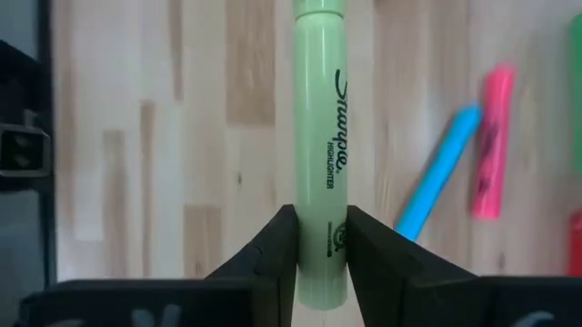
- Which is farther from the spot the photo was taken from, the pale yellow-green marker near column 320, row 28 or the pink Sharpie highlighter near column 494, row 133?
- the pink Sharpie highlighter
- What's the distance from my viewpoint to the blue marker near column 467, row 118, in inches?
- 9.0 inches
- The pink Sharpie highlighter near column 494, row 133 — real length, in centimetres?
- 12.0 centimetres
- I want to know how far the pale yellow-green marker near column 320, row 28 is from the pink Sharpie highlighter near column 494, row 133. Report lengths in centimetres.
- 20.3 centimetres
